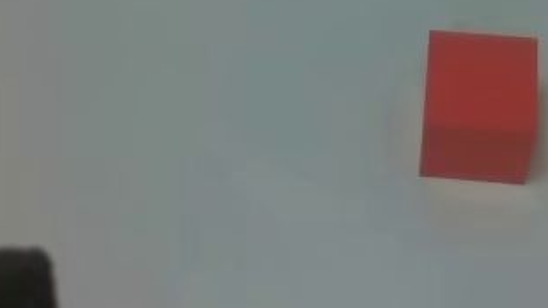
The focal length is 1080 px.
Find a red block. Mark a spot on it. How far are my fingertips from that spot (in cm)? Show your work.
Where the fingertips would meet: at (386, 285), depth ≈ 12.0 cm
Red block: at (479, 114), depth ≈ 37.5 cm
Forward = object depth - fingertip depth = 37.5 - 12.0 = 25.5 cm
Right of the fingertips ≈ 3.8 cm
Down from the fingertips ≈ 0.4 cm
Straight-line distance = √(forward² + right² + down²) = √(25.5² + 3.8² + 0.4²) = 25.8 cm
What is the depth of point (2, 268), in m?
0.109
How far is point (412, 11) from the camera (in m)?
0.458
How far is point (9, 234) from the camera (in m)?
0.391
